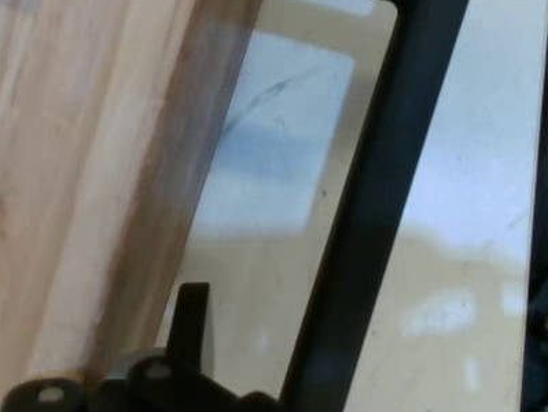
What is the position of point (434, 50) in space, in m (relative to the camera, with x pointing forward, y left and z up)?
(0.208, -0.040, 0.039)

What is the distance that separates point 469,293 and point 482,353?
1.9 cm

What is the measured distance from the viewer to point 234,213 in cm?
27.6

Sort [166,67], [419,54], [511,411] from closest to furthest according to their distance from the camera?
[166,67] < [419,54] < [511,411]

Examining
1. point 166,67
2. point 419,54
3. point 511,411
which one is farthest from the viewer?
point 511,411

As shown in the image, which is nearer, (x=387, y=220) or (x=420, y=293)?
(x=387, y=220)

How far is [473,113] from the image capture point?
0.903ft

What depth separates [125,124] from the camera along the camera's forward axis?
138 millimetres

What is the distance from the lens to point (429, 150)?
275 mm

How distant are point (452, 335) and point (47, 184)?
0.168 m

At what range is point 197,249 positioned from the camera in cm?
27.5

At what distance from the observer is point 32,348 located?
0.463ft

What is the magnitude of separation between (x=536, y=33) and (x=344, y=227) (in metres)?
0.114

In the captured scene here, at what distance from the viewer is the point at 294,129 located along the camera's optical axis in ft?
0.909

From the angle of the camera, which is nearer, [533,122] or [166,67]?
[166,67]

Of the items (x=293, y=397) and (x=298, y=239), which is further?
(x=298, y=239)

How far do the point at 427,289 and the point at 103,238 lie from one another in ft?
0.509

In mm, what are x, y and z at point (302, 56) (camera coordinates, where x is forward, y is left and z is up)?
(279, -10, 50)

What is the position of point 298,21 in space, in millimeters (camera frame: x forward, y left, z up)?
(280, -8, 63)

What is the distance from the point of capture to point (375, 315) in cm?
27.0

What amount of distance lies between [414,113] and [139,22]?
92 mm

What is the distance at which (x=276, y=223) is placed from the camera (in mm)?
275
